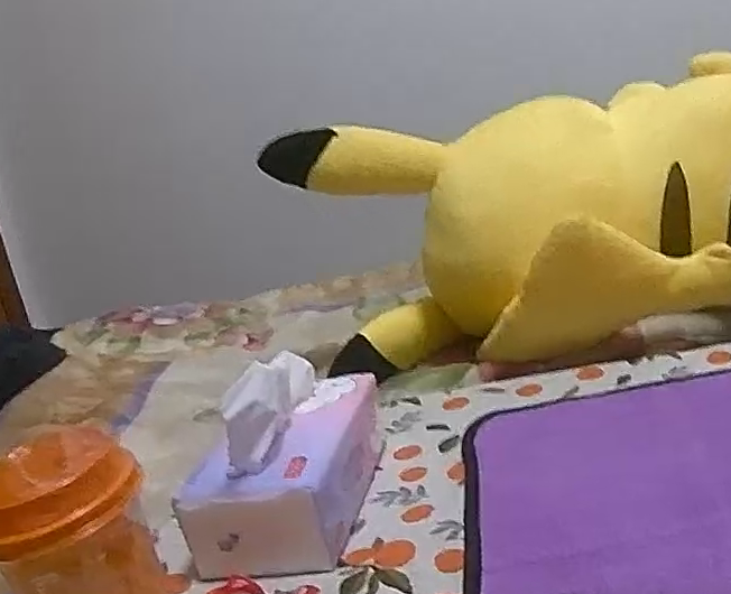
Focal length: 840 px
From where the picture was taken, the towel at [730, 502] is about 0.41 m away.
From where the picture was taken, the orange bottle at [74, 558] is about 0.32 m away.
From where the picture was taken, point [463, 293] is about 0.74 m away.
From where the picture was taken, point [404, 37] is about 1.74 m away.
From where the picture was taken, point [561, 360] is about 0.70 m away.
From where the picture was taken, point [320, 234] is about 1.89 m away.
